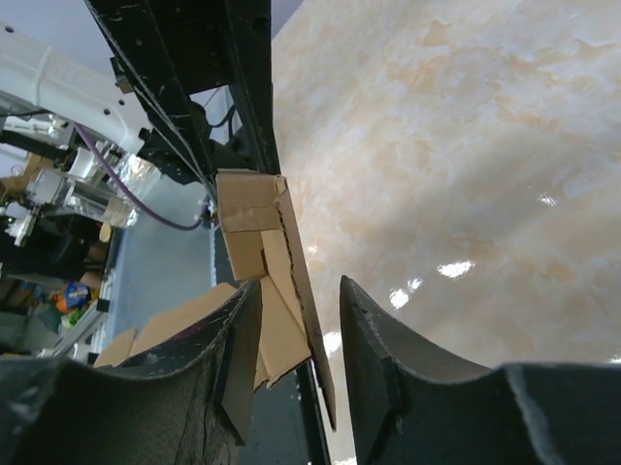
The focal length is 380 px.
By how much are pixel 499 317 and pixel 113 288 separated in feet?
2.66

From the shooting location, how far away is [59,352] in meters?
0.88

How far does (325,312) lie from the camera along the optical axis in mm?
353

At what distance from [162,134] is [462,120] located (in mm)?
235

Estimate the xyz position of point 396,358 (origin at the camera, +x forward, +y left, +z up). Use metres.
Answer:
(0.075, -0.017, -0.025)

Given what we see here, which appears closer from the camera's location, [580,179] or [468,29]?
[580,179]

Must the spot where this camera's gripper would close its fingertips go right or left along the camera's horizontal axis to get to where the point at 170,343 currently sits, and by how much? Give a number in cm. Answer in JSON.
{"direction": "left", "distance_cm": 2.8}

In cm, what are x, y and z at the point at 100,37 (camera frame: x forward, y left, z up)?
(65.8, 36.8, 34.8)

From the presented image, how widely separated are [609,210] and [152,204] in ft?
2.63

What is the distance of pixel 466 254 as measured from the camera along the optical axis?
271 mm

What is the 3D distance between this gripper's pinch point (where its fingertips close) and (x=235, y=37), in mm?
105

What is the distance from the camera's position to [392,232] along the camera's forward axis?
32.6 cm

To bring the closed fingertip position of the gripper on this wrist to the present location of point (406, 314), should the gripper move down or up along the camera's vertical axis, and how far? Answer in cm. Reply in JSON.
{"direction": "down", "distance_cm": 4.0}

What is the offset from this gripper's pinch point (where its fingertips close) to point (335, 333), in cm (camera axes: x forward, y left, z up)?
(18.7, -2.6, -6.6)

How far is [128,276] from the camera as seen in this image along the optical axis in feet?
2.56

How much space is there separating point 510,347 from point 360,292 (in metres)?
0.16

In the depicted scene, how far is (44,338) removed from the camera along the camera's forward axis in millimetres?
3841

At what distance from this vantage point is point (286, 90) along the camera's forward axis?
0.56 meters

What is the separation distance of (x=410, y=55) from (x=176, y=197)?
51.4cm

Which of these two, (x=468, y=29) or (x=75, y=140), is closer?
(x=468, y=29)

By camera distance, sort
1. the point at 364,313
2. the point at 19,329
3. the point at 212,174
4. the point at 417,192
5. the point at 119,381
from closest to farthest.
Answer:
1. the point at 119,381
2. the point at 364,313
3. the point at 212,174
4. the point at 417,192
5. the point at 19,329

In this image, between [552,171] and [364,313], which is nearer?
[364,313]

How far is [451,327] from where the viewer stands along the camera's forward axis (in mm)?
261

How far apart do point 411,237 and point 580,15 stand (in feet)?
0.65

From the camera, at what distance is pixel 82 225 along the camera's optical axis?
270.1 cm

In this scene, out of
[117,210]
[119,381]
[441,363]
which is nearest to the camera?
[119,381]

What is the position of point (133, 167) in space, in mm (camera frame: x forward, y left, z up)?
(951, 445, 173)
